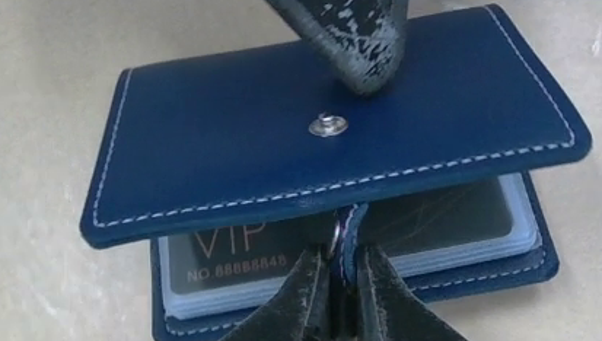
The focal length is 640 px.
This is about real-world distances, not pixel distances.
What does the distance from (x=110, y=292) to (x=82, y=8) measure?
90 mm

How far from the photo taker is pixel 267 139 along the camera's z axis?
14.2 centimetres

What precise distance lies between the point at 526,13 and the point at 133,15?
12.1 cm

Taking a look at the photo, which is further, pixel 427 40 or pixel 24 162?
pixel 24 162

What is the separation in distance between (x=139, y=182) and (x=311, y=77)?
49 millimetres

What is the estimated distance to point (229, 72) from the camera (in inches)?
6.49

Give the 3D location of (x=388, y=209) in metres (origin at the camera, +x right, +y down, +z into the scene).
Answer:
(0.023, 0.010, 0.165)

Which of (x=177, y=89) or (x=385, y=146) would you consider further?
(x=177, y=89)

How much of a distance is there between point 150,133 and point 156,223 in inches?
1.13

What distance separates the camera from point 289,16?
12.8 cm

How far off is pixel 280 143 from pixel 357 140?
17 mm

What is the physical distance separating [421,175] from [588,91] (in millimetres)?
84

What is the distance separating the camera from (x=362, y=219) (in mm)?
156

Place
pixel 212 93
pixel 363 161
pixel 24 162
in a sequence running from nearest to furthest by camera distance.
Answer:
pixel 363 161, pixel 212 93, pixel 24 162

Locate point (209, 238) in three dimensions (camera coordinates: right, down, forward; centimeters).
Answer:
(-2.4, 1.8, 16.9)

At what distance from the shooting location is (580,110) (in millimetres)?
178

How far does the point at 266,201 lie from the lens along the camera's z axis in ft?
0.419

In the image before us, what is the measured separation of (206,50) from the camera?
7.72 inches

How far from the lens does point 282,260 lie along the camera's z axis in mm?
164

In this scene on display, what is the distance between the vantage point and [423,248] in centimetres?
16.0

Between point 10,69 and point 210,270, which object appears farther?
point 10,69

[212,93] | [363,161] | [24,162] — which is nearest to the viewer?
[363,161]

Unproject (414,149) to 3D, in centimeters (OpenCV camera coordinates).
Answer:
(2.4, -0.4, 13.0)
